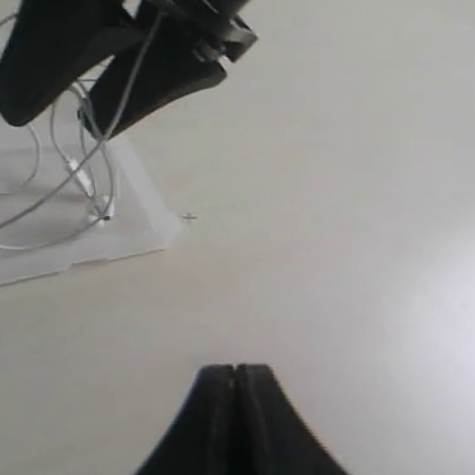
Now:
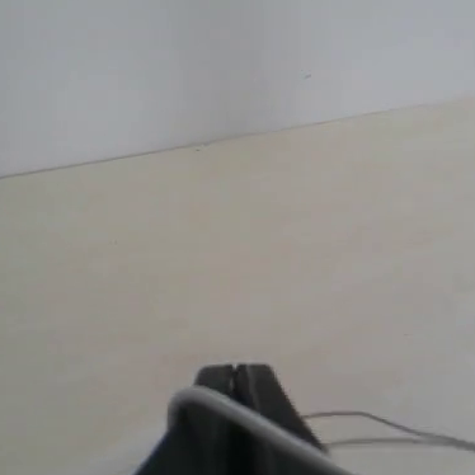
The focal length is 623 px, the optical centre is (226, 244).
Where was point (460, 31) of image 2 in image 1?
out of view
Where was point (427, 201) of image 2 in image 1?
out of view
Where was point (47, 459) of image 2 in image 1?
out of view
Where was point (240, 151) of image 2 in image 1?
out of view
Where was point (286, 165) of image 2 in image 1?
out of view
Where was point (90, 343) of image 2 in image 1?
out of view
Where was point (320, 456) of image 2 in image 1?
on the gripper
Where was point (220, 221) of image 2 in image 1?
out of view
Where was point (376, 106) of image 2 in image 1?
out of view
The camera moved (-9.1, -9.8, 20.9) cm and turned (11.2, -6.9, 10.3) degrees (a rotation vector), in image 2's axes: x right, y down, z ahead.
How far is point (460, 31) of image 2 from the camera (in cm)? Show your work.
In image 1: out of view, so can't triangulate
Depth: about 53.1 cm
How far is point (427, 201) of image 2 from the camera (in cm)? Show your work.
In image 1: out of view, so can't triangulate
Depth: about 44.2 cm
